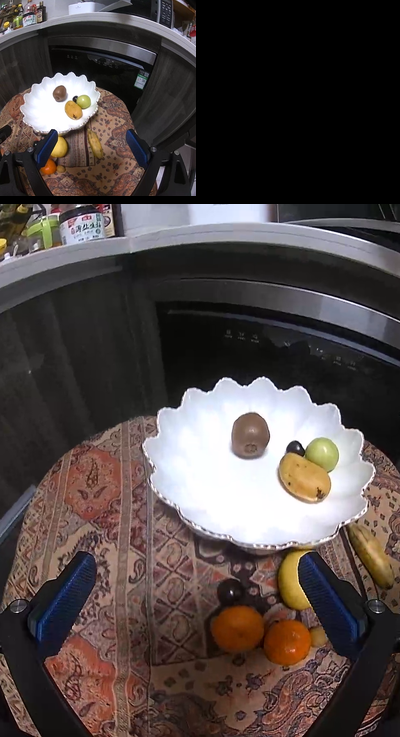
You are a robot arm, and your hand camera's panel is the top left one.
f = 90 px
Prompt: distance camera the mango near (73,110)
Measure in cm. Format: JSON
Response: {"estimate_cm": 28.9}

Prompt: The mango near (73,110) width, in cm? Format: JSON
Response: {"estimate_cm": 4.9}

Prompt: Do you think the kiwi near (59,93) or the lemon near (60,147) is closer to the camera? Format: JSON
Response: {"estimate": "lemon"}

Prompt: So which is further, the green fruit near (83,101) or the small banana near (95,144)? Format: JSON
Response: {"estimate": "green fruit"}

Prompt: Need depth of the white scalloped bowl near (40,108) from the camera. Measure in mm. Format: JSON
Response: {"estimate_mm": 328}

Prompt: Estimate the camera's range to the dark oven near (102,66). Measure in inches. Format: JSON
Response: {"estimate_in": 16.0}

